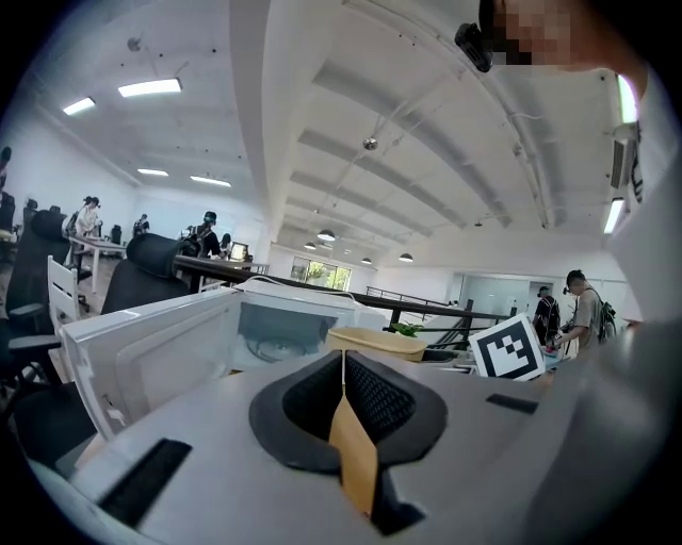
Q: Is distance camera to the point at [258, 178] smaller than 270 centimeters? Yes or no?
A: yes
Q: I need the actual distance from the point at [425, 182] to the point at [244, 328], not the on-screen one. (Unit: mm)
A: 4490 millimeters
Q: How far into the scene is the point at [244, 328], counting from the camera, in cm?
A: 51.2 centimeters
